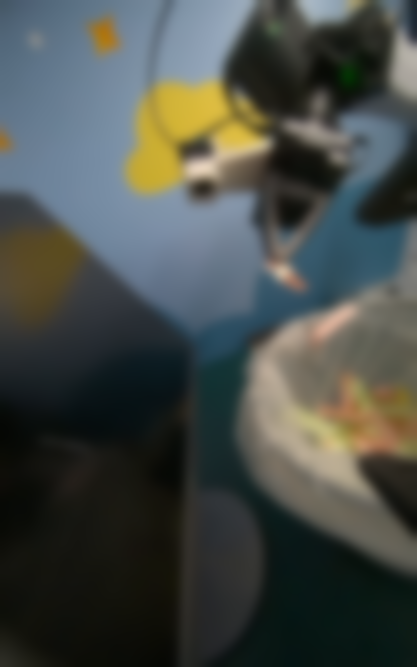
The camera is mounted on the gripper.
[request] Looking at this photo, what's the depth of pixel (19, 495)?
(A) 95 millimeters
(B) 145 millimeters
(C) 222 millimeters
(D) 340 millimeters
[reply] B
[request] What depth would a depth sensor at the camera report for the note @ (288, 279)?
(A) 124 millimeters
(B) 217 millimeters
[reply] B
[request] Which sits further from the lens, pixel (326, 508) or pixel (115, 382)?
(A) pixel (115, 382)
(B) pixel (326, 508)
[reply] A
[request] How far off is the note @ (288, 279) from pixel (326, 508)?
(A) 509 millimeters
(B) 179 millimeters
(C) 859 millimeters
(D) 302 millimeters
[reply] B
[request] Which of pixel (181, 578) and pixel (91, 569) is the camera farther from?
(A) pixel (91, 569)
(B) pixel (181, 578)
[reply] B
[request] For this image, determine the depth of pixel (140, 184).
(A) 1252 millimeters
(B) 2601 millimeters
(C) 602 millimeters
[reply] C
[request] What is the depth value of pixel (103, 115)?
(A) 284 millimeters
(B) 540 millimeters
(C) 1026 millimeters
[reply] B
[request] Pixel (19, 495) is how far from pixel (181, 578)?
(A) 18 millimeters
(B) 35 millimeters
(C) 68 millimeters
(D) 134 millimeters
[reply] D
